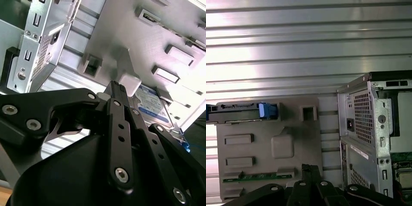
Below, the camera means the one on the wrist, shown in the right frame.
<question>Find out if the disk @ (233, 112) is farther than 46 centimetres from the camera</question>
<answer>No.</answer>
